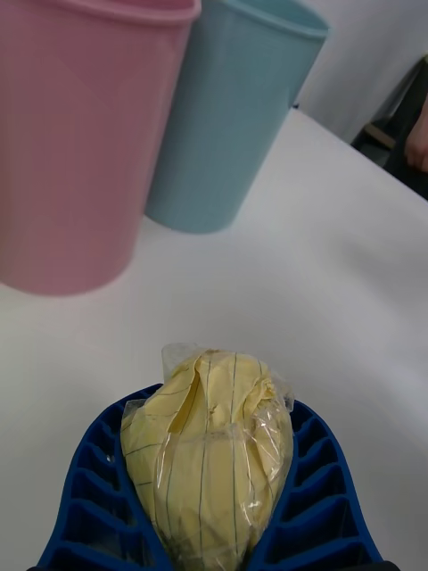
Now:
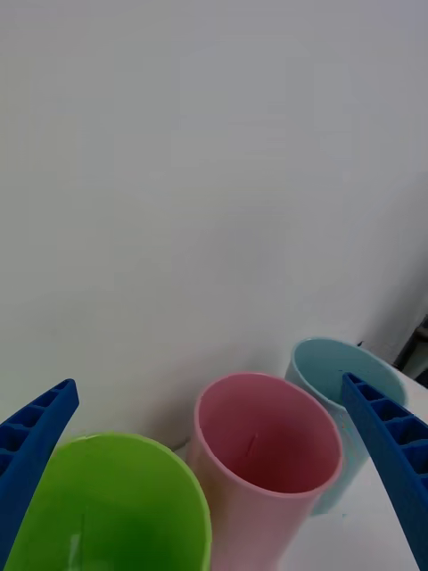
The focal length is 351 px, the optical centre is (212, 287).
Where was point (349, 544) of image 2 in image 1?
[240, 269]
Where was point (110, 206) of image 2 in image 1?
out of view
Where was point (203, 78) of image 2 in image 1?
out of view
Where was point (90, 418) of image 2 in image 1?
out of view
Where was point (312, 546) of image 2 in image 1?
[191, 267]
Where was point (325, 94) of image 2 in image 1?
out of view
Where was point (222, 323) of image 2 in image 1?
out of view
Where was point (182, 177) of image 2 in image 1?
out of view
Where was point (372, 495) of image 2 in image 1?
[280, 232]
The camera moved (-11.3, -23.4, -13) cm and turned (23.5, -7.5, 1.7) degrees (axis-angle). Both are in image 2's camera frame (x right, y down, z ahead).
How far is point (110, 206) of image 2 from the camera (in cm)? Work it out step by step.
Same point in image 1: out of view, so can't triangulate
Depth by eye ~ 32.1 cm
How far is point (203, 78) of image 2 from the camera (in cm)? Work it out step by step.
Same point in image 1: out of view, so can't triangulate
Depth by eye ~ 32.0 cm
